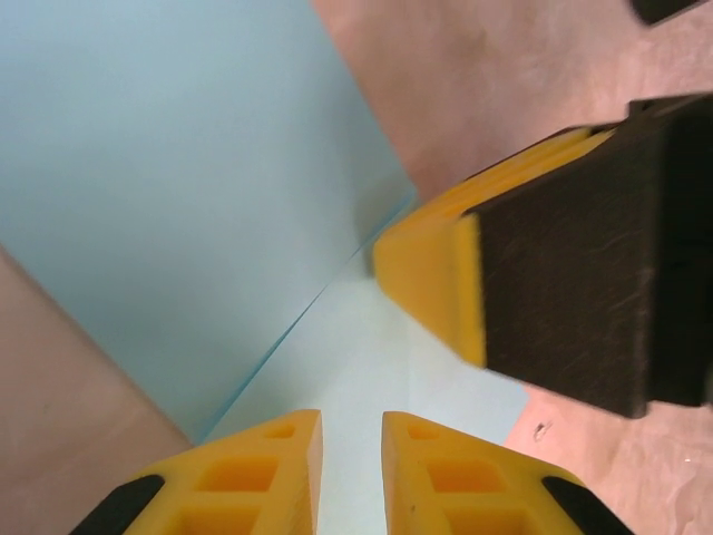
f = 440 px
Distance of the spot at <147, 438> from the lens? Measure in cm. About 9.2 cm
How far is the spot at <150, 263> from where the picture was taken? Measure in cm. About 9.4 cm
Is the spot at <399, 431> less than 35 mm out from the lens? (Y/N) N
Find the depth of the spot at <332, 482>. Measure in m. About 0.118 m
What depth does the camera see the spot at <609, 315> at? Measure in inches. About 2.8 in
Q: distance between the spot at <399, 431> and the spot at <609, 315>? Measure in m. About 0.041 m
